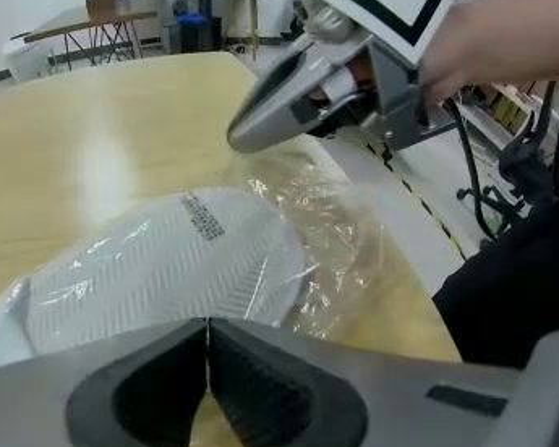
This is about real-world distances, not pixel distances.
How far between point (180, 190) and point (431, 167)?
6.727 ft

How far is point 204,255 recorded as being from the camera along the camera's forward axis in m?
0.14

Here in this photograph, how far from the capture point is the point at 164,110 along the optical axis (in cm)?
26.0

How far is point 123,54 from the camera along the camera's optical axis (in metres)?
1.96

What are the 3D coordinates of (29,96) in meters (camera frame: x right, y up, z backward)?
(-0.398, 0.213, -0.234)

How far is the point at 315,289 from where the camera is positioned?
0.17m

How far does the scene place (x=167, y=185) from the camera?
0.627 ft

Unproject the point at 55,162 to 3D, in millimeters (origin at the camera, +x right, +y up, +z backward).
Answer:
(-221, 60, -174)

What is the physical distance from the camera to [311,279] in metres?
0.17

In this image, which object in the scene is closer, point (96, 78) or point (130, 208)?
point (130, 208)

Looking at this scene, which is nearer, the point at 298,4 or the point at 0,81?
the point at 298,4

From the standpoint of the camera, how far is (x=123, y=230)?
14.9cm

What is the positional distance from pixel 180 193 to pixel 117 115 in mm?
167

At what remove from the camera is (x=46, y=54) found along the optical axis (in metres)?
1.46

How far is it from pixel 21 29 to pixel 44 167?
3497mm

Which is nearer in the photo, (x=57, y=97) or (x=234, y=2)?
(x=57, y=97)

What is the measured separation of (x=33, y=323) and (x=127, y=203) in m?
0.11

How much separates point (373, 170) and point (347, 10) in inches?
63.35

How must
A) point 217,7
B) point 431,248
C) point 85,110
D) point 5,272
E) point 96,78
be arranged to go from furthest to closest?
point 217,7 > point 431,248 > point 96,78 > point 85,110 > point 5,272

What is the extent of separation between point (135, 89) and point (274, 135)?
260 mm

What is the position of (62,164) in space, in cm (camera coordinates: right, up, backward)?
(-21.1, 5.8, -17.6)

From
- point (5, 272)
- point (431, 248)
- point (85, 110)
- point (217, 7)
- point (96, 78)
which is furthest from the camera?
point (217, 7)

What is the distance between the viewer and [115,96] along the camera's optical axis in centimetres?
26.4
